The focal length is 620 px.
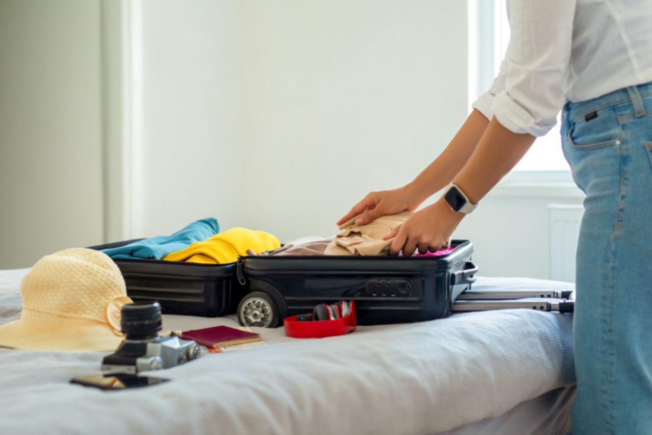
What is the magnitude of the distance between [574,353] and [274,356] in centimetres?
48

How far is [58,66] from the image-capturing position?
3.20 metres

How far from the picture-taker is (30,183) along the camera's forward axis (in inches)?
133

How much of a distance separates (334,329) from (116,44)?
94.2 inches

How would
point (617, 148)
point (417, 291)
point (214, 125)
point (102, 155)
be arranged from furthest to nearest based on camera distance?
point (214, 125), point (102, 155), point (417, 291), point (617, 148)

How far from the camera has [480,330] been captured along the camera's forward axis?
98 cm

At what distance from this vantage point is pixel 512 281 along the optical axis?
4.98ft

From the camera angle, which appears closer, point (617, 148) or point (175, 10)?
point (617, 148)

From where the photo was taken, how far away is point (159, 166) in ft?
10.6

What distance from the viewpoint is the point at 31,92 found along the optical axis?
3324 mm

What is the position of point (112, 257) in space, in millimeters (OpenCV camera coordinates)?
(-454, 86, 1318)

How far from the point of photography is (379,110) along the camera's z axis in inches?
135

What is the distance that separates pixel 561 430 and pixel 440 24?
2.49 meters

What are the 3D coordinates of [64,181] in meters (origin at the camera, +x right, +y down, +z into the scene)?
(-1.36, -0.19, 3.22)

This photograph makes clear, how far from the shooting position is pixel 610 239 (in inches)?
34.9

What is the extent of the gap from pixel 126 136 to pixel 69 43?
0.61 m

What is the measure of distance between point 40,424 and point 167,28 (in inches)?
117

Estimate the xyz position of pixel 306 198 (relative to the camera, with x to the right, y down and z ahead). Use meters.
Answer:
(-0.12, -0.11, 3.77)

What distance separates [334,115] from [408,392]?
294 centimetres

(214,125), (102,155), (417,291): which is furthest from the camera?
(214,125)

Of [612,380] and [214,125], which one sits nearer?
[612,380]

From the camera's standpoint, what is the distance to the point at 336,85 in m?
3.61

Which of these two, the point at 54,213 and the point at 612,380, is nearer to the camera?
the point at 612,380
